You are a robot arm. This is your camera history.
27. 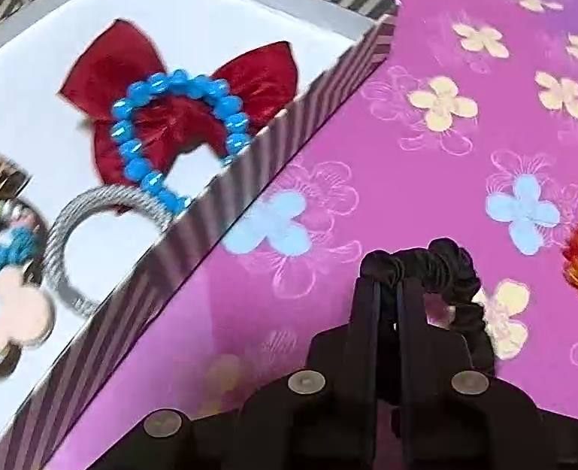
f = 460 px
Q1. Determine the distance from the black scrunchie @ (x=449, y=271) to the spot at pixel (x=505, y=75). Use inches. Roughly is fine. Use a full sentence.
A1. The black scrunchie @ (x=449, y=271) and the spot at pixel (x=505, y=75) are 7 inches apart.

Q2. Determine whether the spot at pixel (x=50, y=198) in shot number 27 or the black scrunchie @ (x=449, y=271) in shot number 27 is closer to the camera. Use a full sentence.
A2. From the camera's viewpoint, the closer of the spot at pixel (x=50, y=198) in shot number 27 and the black scrunchie @ (x=449, y=271) in shot number 27 is the black scrunchie @ (x=449, y=271) in shot number 27.

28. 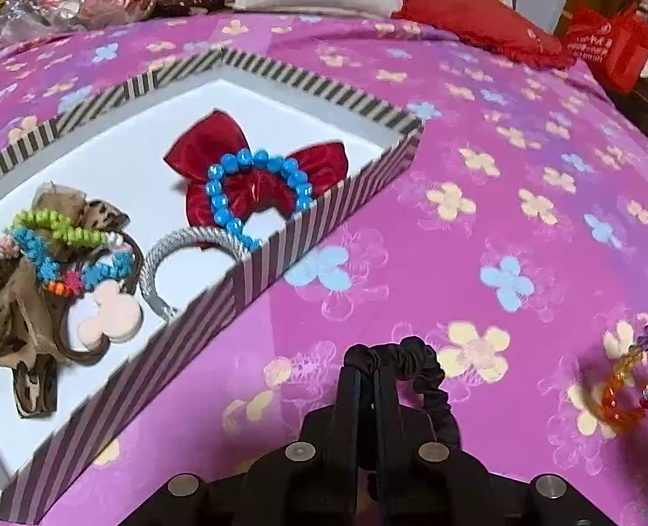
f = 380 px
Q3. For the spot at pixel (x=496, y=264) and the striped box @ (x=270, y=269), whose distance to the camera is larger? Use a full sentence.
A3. Of the spot at pixel (x=496, y=264) and the striped box @ (x=270, y=269), the one sitting further away is the spot at pixel (x=496, y=264).

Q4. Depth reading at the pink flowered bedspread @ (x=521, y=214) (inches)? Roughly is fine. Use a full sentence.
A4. Measured from the camera, the pink flowered bedspread @ (x=521, y=214) is 10 inches away.

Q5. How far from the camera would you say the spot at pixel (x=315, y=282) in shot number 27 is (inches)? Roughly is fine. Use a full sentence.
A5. From the lens, the spot at pixel (x=315, y=282) in shot number 27 is about 7 inches away.

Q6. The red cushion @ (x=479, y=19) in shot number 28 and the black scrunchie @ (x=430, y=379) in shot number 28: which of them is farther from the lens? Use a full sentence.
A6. Checking the red cushion @ (x=479, y=19) in shot number 28 against the black scrunchie @ (x=430, y=379) in shot number 28, the farther from the camera turns out to be the red cushion.

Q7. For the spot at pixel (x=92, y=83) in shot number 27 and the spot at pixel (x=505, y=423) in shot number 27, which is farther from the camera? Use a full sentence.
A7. Between the spot at pixel (x=92, y=83) in shot number 27 and the spot at pixel (x=505, y=423) in shot number 27, the one lying at greater depth is the spot at pixel (x=92, y=83) in shot number 27.

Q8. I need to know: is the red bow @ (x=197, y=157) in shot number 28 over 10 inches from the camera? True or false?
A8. False

